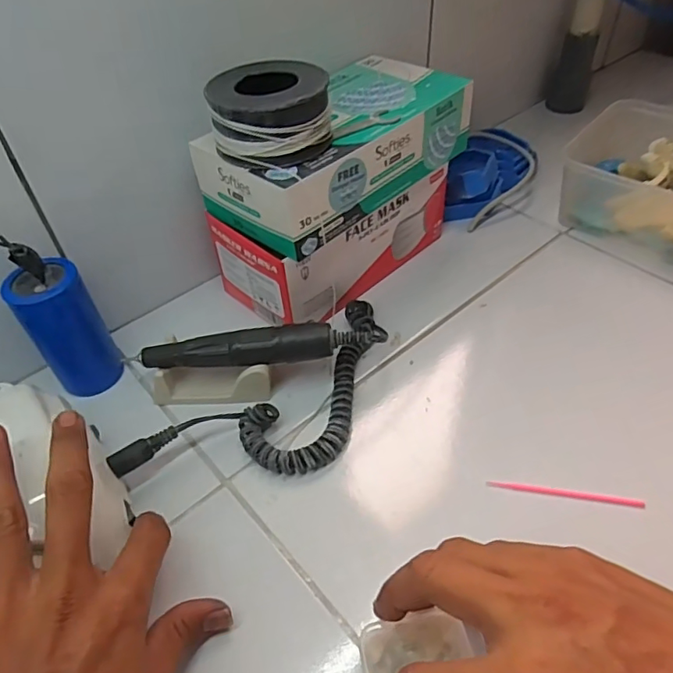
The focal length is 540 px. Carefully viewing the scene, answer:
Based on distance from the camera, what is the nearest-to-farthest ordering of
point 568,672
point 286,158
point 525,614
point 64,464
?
point 568,672 < point 525,614 < point 64,464 < point 286,158

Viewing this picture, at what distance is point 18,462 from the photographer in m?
0.295

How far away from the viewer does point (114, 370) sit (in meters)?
0.429

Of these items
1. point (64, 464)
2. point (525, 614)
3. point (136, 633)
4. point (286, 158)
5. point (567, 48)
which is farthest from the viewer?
point (567, 48)

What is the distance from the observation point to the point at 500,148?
58.7cm

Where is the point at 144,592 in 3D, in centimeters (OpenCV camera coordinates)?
(-9.0, 12.0, 25.2)

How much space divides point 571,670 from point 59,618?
7.99 inches

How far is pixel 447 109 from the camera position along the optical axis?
42.6cm

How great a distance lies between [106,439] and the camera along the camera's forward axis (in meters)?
0.384

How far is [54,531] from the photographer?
245 millimetres

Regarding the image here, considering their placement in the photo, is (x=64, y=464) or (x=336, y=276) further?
(x=336, y=276)

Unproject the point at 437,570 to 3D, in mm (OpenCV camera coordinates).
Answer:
(46, 106, 242)

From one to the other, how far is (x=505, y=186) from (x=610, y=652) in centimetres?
45.7

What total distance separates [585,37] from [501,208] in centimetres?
25.7

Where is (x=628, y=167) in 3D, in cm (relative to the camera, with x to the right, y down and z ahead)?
(29.9, -17.3, 54.8)

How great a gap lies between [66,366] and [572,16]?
0.663m

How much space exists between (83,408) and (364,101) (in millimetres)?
325

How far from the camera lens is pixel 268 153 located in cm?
35.3

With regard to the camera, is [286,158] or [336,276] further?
[336,276]

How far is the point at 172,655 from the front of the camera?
27.0 cm

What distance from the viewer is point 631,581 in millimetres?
227

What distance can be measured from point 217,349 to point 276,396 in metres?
0.060

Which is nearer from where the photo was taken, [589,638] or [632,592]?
[589,638]
